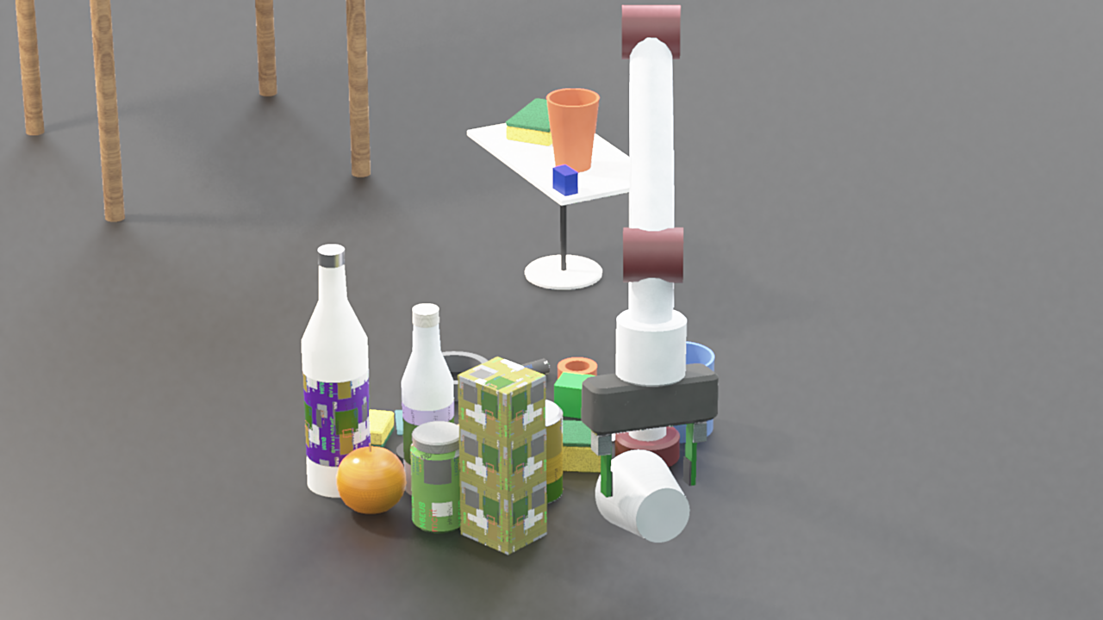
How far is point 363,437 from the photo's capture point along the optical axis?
11.956 feet

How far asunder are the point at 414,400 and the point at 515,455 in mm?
178

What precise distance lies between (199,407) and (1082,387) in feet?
3.636

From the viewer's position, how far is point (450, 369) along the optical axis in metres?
3.968

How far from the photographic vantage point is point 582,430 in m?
3.728

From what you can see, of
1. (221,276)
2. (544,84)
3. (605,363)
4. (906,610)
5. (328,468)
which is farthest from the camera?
(544,84)

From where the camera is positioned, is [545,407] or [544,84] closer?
[545,407]

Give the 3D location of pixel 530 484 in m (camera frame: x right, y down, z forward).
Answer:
(-0.024, 0.198, 3.523)

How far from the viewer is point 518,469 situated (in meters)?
3.498

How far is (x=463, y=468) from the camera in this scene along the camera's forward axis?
3.535 m

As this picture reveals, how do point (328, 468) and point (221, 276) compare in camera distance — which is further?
point (221, 276)

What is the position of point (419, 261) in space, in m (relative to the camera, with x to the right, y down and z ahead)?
(-0.182, -0.067, 4.292)

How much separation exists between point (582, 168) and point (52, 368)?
74.1 centimetres

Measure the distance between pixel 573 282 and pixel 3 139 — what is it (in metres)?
1.033

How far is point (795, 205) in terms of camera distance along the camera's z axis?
4469mm

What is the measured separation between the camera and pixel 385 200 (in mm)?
4495

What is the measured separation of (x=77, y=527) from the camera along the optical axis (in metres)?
3.595

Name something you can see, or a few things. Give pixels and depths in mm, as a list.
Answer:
- bottle [333, 377]: 3594 mm
